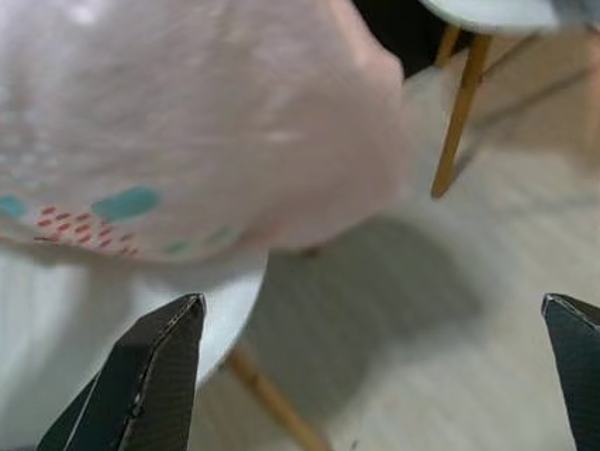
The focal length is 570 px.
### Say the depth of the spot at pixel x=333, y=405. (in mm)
802 mm

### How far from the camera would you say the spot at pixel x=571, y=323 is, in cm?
9.9 cm

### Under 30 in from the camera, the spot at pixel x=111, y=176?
yep

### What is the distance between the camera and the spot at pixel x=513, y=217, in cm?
87.4 cm

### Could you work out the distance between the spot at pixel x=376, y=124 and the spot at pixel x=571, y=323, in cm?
27.7 cm

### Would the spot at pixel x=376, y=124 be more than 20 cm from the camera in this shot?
yep

